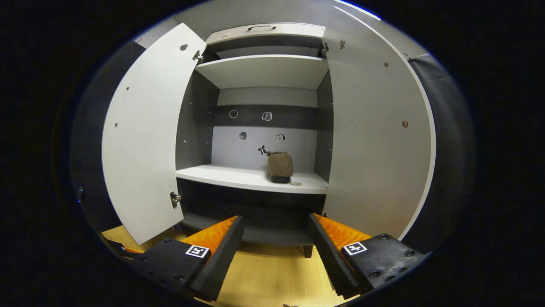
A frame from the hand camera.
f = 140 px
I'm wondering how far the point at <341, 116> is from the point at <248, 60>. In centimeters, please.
About 37.0 centimeters.
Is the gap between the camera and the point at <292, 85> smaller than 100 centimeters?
yep
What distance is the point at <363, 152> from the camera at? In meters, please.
Roughly 0.183 meters.
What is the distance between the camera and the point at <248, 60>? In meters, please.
It's 0.349 meters away.
